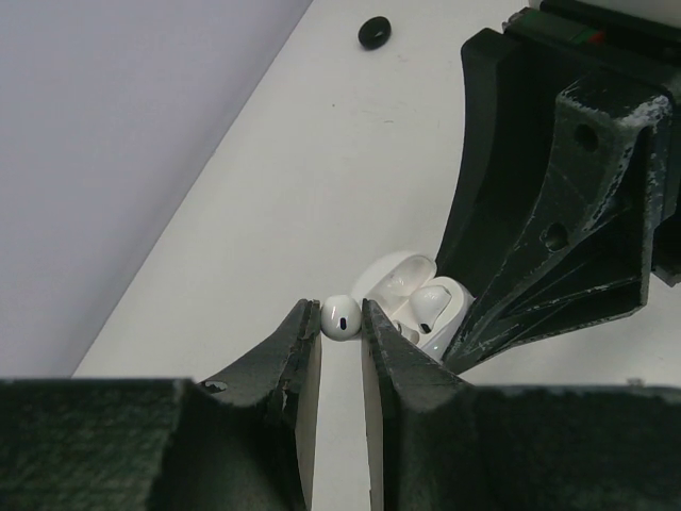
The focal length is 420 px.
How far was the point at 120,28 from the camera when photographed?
1.784 feet

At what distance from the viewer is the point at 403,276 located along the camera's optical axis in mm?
169

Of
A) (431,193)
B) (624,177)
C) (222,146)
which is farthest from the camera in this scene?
(222,146)

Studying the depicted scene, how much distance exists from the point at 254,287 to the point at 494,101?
0.425m

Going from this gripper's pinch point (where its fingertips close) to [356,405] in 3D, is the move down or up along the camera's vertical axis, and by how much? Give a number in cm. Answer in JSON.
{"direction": "down", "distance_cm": 12.1}

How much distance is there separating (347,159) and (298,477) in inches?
18.73

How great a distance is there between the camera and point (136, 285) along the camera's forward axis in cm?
63.0

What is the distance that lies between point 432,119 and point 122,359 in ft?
1.712

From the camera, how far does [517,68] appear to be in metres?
0.127

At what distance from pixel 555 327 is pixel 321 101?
0.518 meters

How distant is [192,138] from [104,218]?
182 mm

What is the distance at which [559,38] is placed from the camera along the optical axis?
4.53 inches

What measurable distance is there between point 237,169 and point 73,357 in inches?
15.13

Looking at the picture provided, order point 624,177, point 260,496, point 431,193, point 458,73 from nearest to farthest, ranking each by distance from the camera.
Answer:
point 260,496, point 624,177, point 431,193, point 458,73

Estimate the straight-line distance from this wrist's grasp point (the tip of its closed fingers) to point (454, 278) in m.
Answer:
0.054

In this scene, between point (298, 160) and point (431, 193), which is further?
point (298, 160)

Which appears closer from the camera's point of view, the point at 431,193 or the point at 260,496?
the point at 260,496

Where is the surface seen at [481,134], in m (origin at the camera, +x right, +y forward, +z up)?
(0.049, 0.146, 0.044)

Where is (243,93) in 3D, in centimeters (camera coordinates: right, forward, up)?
(-16.7, 71.0, 28.5)

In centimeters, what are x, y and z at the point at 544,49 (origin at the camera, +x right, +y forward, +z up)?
(5.8, 11.9, 6.0)

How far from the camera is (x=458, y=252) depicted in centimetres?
16.9

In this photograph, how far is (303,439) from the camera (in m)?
0.101

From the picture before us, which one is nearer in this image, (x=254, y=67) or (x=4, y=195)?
(x=4, y=195)

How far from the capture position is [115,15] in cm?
53.5

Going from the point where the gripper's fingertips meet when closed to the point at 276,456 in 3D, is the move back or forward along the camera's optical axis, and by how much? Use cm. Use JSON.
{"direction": "back", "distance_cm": 8.5}

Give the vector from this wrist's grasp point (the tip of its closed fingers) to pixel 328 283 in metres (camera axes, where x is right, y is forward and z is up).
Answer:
(-0.014, 0.322, -0.009)

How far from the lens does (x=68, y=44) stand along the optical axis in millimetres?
509
